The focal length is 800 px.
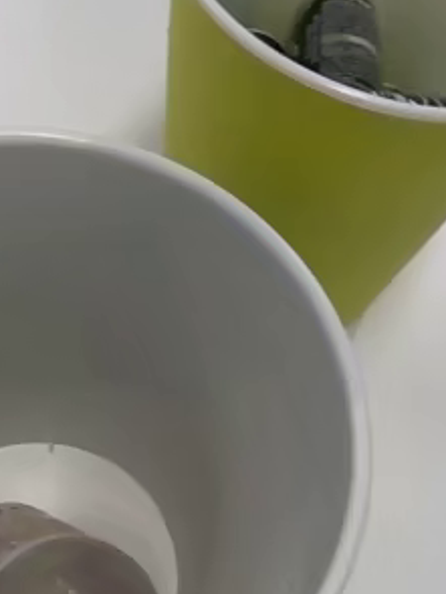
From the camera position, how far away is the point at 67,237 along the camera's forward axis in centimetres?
31.8

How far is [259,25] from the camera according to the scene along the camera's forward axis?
1.664ft

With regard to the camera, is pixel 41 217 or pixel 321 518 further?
pixel 41 217

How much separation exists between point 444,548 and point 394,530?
3.2 centimetres

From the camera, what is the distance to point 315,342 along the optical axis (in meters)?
0.273

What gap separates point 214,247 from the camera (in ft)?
0.970

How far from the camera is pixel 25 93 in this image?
58.2 centimetres

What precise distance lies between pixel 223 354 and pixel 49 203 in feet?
0.302

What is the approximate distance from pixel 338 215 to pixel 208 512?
155 millimetres

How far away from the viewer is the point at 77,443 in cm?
43.1

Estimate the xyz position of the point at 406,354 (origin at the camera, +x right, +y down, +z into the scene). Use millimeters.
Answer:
(121, 39, 533)

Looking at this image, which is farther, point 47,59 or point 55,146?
point 47,59

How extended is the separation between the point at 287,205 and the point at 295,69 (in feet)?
0.276

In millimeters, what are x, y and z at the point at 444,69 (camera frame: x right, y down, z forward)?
(128, -130, 485)

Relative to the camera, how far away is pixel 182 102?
40.7cm

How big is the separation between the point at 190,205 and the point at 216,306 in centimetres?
4.5

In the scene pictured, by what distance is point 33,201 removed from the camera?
0.303 metres

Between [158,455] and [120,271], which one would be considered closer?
[120,271]

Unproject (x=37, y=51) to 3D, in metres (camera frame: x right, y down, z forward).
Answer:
(-0.139, -0.182, 0.607)

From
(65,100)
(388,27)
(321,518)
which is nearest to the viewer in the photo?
(321,518)

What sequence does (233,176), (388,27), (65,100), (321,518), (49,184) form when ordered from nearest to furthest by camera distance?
1. (321,518)
2. (49,184)
3. (233,176)
4. (388,27)
5. (65,100)

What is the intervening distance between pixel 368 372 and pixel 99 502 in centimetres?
19.9

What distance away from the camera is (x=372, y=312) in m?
0.545
